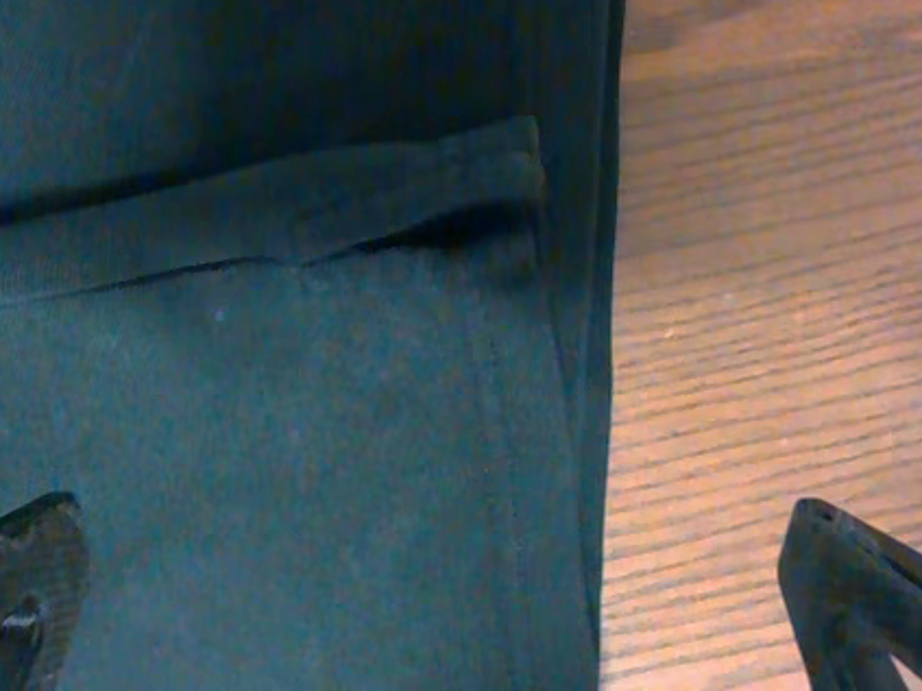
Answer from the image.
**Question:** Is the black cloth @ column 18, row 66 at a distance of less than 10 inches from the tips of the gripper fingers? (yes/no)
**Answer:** Yes

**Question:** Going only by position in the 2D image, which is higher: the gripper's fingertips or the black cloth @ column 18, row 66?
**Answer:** The black cloth @ column 18, row 66

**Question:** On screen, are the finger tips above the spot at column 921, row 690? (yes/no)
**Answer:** Yes

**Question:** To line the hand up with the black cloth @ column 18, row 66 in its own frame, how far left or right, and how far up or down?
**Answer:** Left: 3.2 inches and up: 2.2 inches

